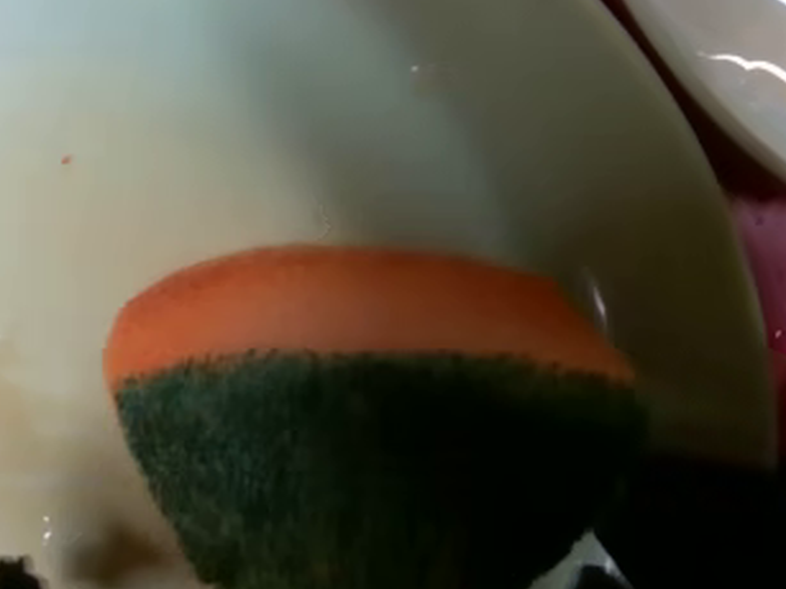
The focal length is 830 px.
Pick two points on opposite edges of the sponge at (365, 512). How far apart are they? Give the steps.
Physical span ~ 4.2 cm
Edge pixels: (165, 512), (595, 512)
Apparent span = 595 - 165 = 430 px
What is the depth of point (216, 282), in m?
0.093
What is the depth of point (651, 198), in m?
0.098
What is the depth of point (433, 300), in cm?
8.6
